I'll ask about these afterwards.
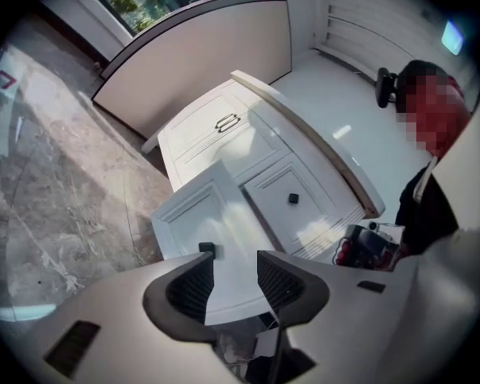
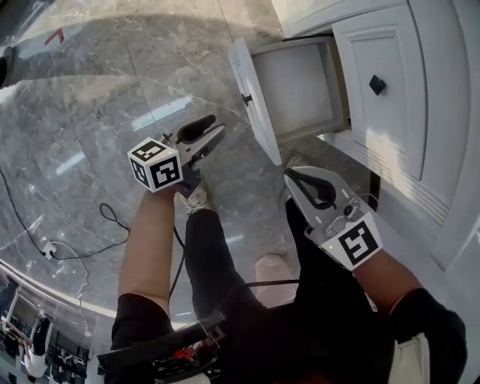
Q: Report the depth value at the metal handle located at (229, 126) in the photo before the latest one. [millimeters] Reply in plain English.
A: 515 mm, roughly.
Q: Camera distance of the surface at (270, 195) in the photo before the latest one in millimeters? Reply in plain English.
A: I'd say 407 mm.
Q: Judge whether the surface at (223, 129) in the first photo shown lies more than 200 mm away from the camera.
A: yes
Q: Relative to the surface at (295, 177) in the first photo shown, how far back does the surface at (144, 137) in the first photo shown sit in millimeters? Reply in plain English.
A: It's 326 mm deeper.
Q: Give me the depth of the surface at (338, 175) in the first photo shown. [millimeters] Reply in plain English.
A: About 359 mm.
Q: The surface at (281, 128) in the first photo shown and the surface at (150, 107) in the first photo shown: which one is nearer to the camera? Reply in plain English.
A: The surface at (281, 128) in the first photo shown is closer to the camera.
